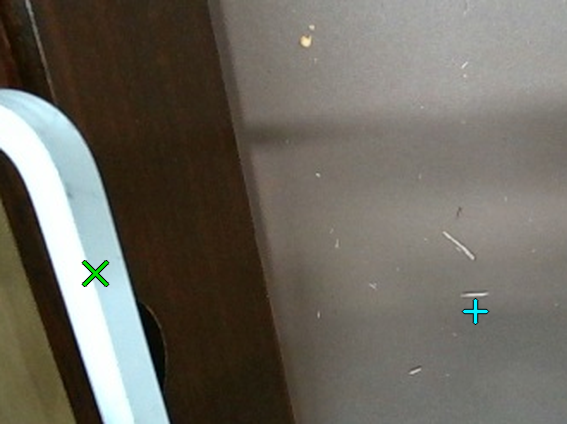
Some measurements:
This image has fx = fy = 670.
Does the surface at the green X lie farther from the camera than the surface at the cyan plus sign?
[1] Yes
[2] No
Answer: 2
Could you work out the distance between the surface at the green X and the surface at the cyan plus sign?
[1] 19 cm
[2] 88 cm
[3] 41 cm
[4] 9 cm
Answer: 1
